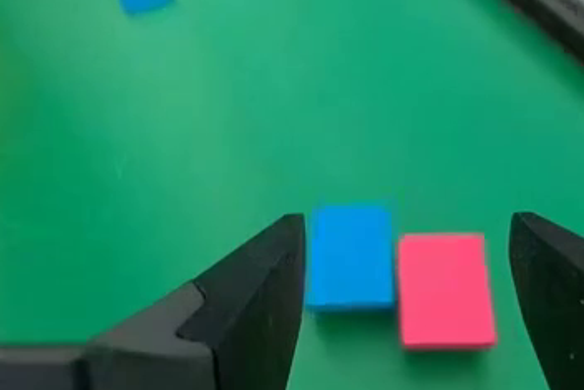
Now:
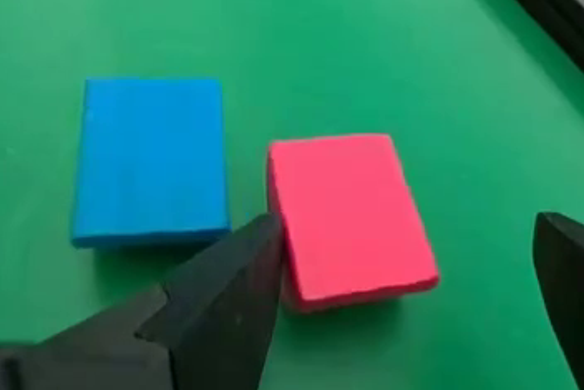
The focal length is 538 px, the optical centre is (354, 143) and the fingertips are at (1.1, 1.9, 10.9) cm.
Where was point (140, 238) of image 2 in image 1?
[343, 306]
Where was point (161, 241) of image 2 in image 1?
[355, 309]
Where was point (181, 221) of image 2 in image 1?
[365, 295]
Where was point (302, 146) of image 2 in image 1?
[419, 241]
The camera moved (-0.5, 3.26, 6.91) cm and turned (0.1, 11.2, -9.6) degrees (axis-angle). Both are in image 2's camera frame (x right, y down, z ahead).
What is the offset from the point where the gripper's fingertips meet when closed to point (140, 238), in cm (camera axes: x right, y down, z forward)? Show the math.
Same point in image 1: (343, 306)
Lens distortion: small
Without the rotation = (343, 306) rotated by (-0.1, -11.2, 9.6) degrees = (208, 298)
Disparity in x = 208 - 140 = 68 px
Pixels from centre = 208 - 354 = -146 px
Depth = (focal length × move right - pixels from centre × move ahead) / disparity = (538 × (-0.5) - (-146) × 6.91) / 68 = (-269 - (-1008.86)) / 68 = 739.86 / 68 = 10.9 cm
Right of the camera = (x - centre x) × depth / focal length = (140 - 354) × 10.9 / 538 = -4.3 cm
Down from the camera = (y - centre y) × depth / focal length = (238 - 143) × 10.9 / 538 = 1.9 cm
Offset = (right, down, depth) - fingertips = (-4.3, 1.9, 10.9) - (1.1, 1.9, 10.9) = (-5.4, 0.0, 0.0) cm
Between the fingers? no
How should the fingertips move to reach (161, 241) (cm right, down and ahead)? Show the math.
Same point in image 1: (355, 309)
Lens distortion: small
Without the rotation = (355, 309) rotated by (-0.1, -11.2, 9.6) degrees = (220, 303)
Disparity in y = 303 - 241 = 62 px
Pixels from centre = 303 - 143 = 160 px
Depth = (focal length × move down - pixels from centre × move ahead) / disparity = (538 × 3.26 - 160 × 6.91) / 62 = (1753.88 - 1105.6) / 62 = 648.28 / 62 = 10.5 cm
Right of the camera = (x - centre x) × depth / focal length = (161 - 354) × 10.5 / 538 = -3.8 cm
Down from the camera = (y - centre y) × depth / focal length = (241 - 143) × 10.5 / 538 = 1.9 cm
Offset = (right, down, depth) - fingertips = (-3.8, 1.9, 10.5) - (1.1, 1.9, 10.9) = (-4.9, 0.0, -0.4) cm
Between the fingers? maybe
